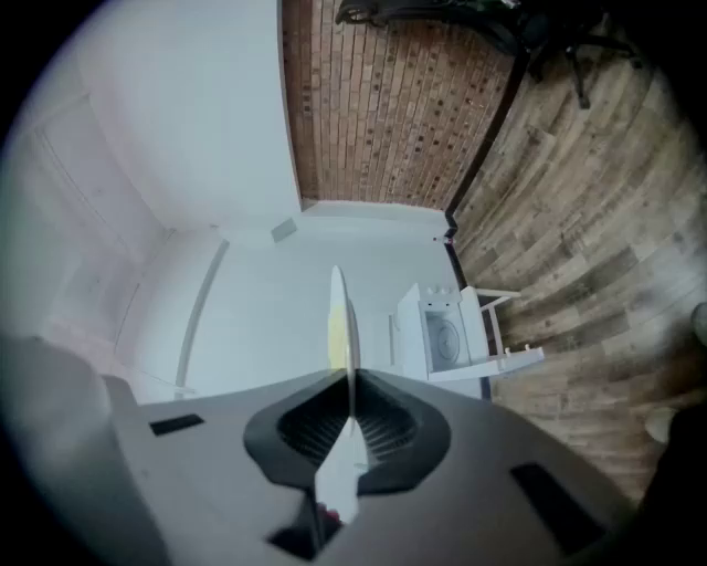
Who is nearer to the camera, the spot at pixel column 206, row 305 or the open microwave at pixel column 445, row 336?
the open microwave at pixel column 445, row 336
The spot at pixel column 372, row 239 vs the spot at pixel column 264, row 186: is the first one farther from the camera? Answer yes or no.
yes
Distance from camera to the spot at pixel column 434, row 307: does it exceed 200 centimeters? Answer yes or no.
no
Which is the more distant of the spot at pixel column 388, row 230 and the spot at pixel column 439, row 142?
the spot at pixel column 388, row 230
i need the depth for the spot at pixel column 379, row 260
126.0 centimeters
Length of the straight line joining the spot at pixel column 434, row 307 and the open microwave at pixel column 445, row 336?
21.0 centimeters
